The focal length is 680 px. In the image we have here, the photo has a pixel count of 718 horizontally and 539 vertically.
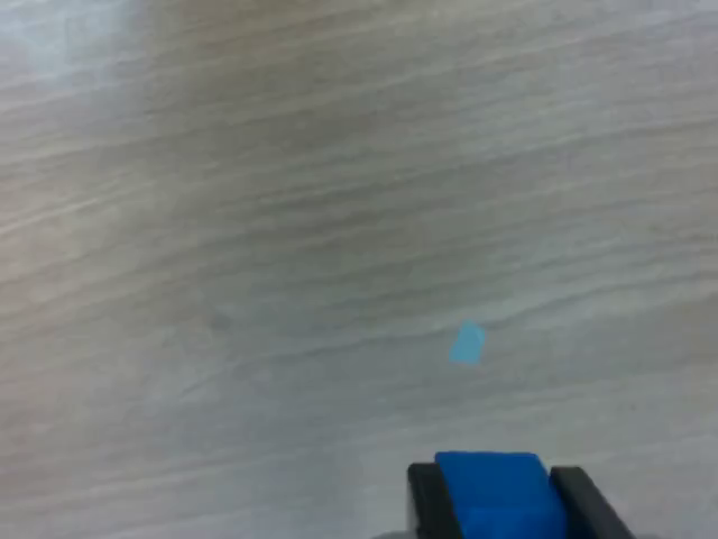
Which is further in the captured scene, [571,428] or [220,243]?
[571,428]

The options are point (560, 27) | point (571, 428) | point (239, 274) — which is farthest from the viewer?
point (571, 428)

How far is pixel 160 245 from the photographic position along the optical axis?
229mm

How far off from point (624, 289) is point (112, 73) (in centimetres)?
18.2

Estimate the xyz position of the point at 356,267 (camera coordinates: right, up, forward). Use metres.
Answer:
(-0.001, 0.001, 0.233)

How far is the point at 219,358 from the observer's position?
0.24 metres

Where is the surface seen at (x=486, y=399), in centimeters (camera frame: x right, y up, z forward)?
(4.7, -4.6, 25.0)

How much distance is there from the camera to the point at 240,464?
255 millimetres

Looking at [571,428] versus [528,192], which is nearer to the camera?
[528,192]

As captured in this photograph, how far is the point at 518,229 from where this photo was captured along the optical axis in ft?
0.76

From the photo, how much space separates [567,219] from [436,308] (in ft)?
0.17

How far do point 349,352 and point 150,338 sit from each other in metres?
0.07

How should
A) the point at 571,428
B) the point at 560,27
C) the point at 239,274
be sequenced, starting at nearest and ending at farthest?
the point at 560,27, the point at 239,274, the point at 571,428

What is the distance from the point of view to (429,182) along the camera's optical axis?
0.23m

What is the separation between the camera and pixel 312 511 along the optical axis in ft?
0.86

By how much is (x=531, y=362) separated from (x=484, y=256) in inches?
1.72

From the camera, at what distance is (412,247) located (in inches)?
9.11

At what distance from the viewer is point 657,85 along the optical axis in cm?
21.8

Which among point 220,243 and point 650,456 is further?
point 650,456

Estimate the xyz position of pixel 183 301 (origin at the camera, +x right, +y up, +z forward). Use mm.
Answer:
(-60, -10, 235)

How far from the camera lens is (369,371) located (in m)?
0.24

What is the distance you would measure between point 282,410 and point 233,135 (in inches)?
3.90

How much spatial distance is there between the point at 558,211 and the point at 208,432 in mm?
146
